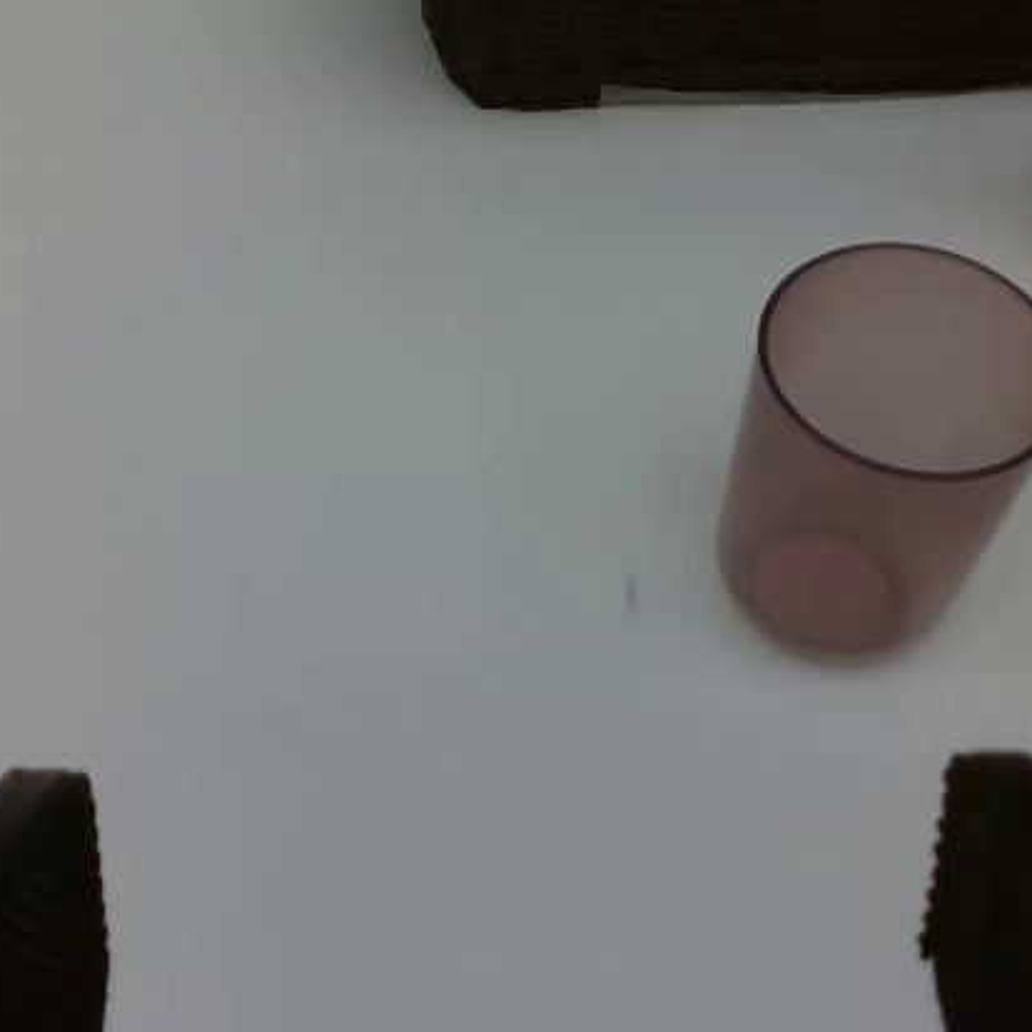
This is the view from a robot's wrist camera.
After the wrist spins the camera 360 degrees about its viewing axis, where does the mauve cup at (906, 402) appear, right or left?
right
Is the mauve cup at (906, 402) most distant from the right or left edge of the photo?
left
